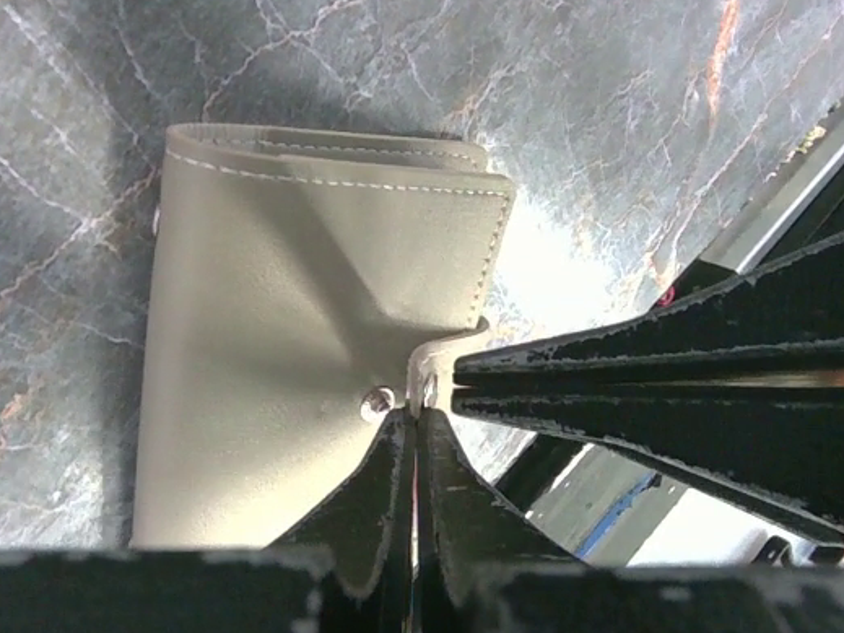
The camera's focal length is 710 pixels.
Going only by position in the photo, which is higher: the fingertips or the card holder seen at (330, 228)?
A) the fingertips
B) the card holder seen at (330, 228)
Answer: B
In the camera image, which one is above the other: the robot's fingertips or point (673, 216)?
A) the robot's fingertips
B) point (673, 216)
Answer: B
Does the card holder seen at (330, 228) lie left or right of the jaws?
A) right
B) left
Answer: B
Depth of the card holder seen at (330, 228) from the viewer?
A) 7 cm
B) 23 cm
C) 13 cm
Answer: C
